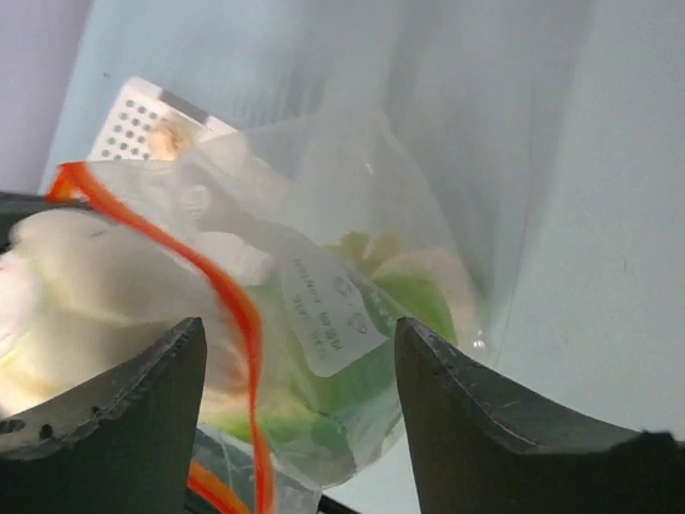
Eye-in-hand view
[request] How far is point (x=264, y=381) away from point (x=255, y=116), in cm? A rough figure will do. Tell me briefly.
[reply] The actual distance between point (x=264, y=381) and point (x=255, y=116) is close to 40 centimeters.
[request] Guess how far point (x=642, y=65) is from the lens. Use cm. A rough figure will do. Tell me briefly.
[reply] Point (x=642, y=65) lies at roughly 38 centimeters from the camera.
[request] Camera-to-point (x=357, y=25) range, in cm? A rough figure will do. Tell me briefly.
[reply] From the lens, point (x=357, y=25) is about 51 centimeters away.
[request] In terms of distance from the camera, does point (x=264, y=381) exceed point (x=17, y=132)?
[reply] Nope
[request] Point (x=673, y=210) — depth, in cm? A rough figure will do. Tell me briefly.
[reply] Point (x=673, y=210) has a depth from the camera of 36 centimeters.
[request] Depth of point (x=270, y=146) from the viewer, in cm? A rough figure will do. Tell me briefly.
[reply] Point (x=270, y=146) is at a depth of 53 centimeters.
